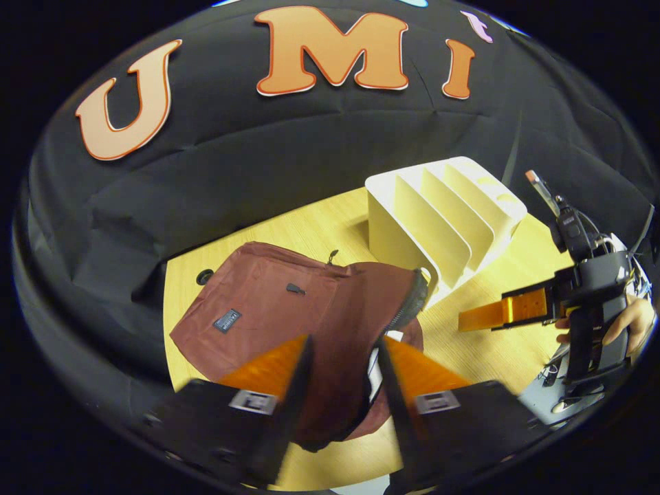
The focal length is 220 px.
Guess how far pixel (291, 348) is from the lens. 4.8 inches
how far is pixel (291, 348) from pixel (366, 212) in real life 21.4 inches
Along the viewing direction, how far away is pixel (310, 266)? 15.8 inches
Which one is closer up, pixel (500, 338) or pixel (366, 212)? pixel (500, 338)
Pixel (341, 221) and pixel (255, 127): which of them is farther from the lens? pixel (341, 221)
